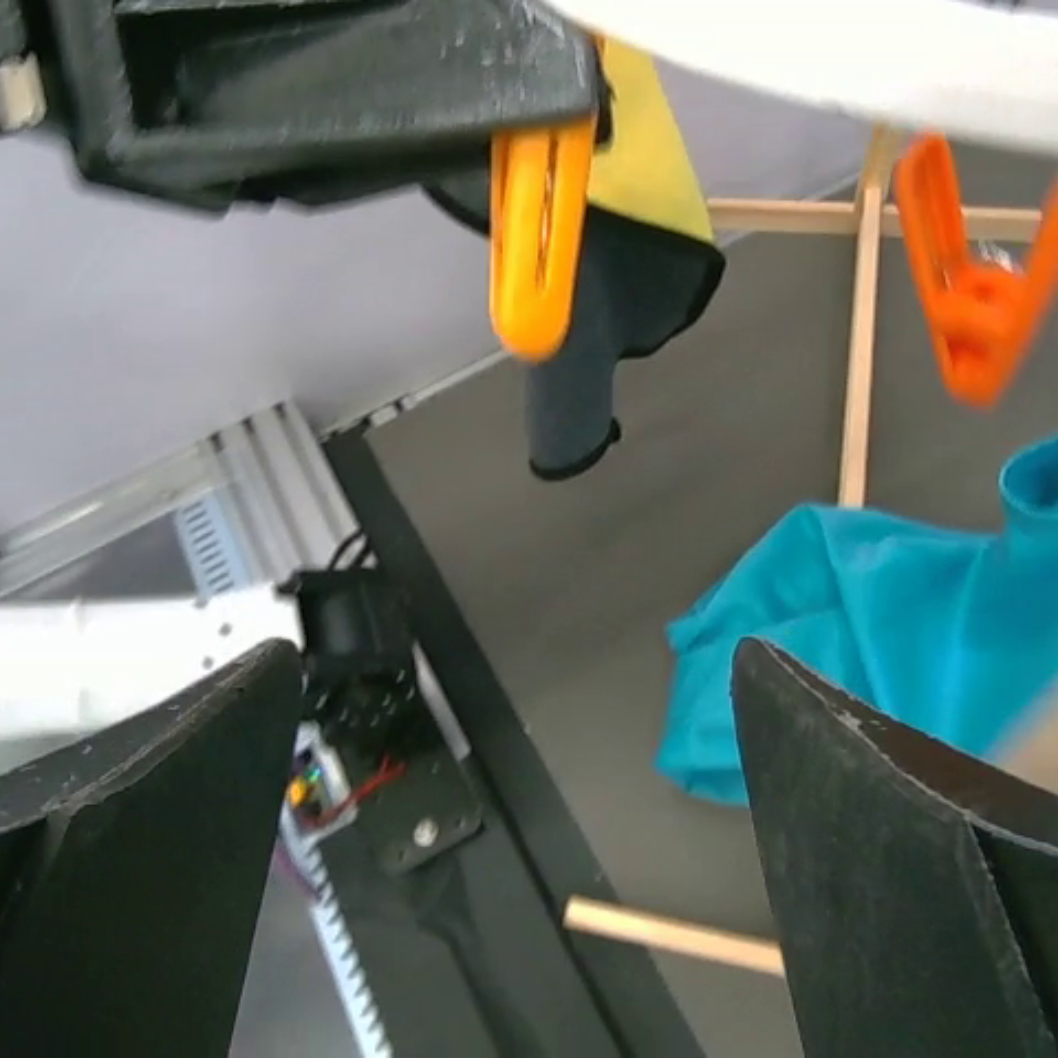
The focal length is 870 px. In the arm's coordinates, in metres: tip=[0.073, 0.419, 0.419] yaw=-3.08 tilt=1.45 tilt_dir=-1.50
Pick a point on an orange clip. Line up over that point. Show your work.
Orange clip: at (541, 175)
Where the gripper would land: (618, 963)
Offset right in the picture ≈ 0.009 m (measured parallel to the ground, though from here the point appears left of the landing spot)
Offset up in the picture ≈ 0.078 m
Picture right, in the arm's axes = (cos(yaw), sin(yaw)) = (cos(-3.08), sin(-3.08)) = (-0.998, -0.062)
Picture up, in the arm's axes = (-sin(yaw), cos(yaw)) = (0.062, -0.998)
Move = offset right * picture right + offset up * picture up = 0.009 * (-0.998, -0.062) + 0.078 * (0.062, -0.998) = (-0.004, -0.078) m
Goal = tip + move = (0.073, 0.419) + (-0.004, -0.078) = (0.069, 0.341) m
Length of the move = sqrt((-0.004)^2 + (-0.078)^2) = 0.078 m
Lined up before the move (within 0.02 m)? 0.078 >= 0.02, so no
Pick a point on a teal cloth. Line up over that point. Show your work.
Teal cloth: at (946, 627)
Where the gripper would land: (618, 963)
Offset right in the picture ≈ 0.200 m
Offset up in the picture ≈ 0.161 m
Picture right, in the arm's axes = (cos(yaw), sin(yaw)) = (cos(-3.08), sin(-3.08)) = (-0.998, -0.062)
Picture up, in the arm's axes = (-sin(yaw), cos(yaw)) = (0.062, -0.998)
Move = offset right * picture right + offset up * picture up = 0.200 * (-0.998, -0.062) + 0.161 * (0.062, -0.998) = (-0.190, -0.173) m
Goal = tip + move = (0.073, 0.419) + (-0.190, -0.173) = (-0.117, 0.246) m
Length of the move = sqrt((-0.190)^2 + (-0.173)^2) = 0.257 m
Lined up before the move (within 0.02 m)? 0.257 >= 0.02, so no
